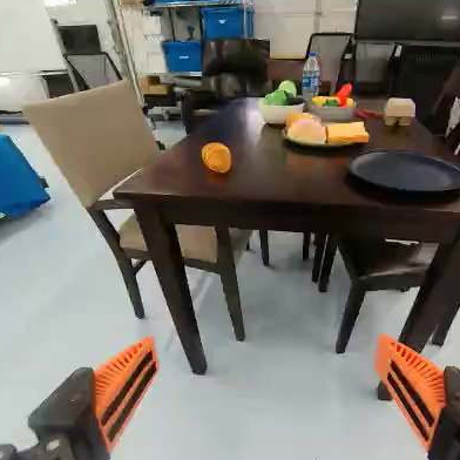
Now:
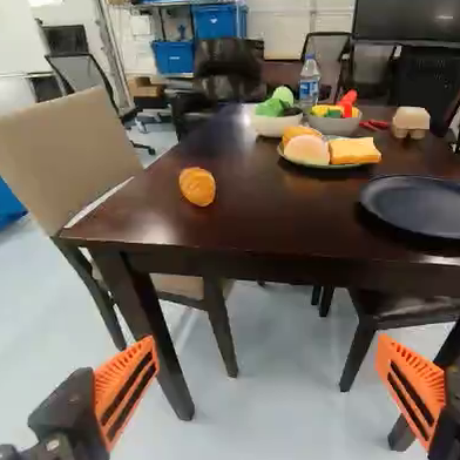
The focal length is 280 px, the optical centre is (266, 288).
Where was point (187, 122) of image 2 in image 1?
[195, 118]
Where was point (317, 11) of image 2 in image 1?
[322, 12]
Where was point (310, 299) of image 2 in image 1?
[310, 277]
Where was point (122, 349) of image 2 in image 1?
[141, 317]
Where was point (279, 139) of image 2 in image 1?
[284, 124]
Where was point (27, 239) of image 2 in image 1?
[50, 224]
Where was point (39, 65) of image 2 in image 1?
[53, 63]
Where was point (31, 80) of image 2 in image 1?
[44, 78]
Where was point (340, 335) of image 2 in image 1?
[338, 307]
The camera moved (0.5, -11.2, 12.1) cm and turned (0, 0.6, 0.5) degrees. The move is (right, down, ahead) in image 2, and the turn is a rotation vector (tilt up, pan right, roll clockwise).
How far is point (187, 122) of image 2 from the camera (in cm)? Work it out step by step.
In image 1: (195, 118)
Lens distortion: small
With the camera's turn undone = (195, 118) rotated by (0, -0.6, -0.5) degrees = (190, 118)
Disparity in y = 118 − 122 = -4 px, too small to triangulate
Estimated depth ≈ 252.5 cm
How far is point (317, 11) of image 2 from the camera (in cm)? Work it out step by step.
In image 1: (322, 12)
Lens distortion: too large to triangulate
Estimated depth ≈ 321.5 cm
